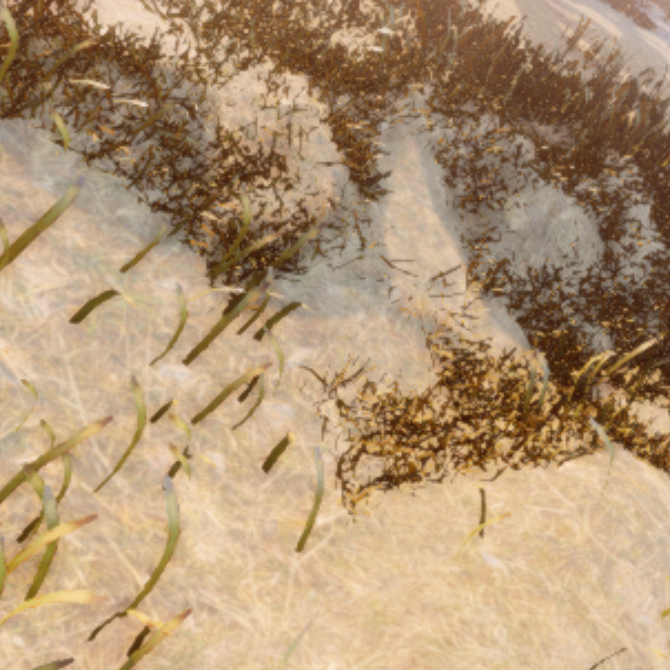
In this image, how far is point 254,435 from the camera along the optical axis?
6736mm

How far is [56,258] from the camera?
646 centimetres

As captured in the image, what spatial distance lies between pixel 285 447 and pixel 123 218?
108 inches

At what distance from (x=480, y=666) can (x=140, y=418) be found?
300 cm

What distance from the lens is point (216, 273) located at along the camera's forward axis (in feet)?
24.1

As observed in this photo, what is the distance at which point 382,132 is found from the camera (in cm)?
1026

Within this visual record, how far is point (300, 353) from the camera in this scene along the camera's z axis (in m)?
7.59

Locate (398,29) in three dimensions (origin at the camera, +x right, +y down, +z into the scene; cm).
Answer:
(126, -604, 1358)

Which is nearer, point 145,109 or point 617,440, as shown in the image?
point 145,109

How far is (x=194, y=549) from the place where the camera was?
5.78m

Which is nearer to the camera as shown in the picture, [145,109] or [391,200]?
[145,109]

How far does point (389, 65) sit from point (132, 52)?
17.9 feet

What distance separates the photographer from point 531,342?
9884 mm

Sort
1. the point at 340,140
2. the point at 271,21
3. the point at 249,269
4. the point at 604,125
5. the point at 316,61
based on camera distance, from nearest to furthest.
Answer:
the point at 249,269 < the point at 340,140 < the point at 316,61 < the point at 271,21 < the point at 604,125

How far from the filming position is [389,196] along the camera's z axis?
9.80 metres

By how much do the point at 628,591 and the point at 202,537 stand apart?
12.5ft

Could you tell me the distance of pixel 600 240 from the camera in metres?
12.1

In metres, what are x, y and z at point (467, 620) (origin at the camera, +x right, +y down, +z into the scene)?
(1.07, 2.22, 5.69)

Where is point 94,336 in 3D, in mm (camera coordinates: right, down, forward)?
(-1921, -25, 6376)

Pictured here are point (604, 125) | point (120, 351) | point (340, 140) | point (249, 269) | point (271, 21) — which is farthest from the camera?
point (604, 125)

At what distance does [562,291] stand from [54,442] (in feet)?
26.1

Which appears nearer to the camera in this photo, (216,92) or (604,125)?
(216,92)

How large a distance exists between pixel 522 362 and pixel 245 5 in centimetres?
647
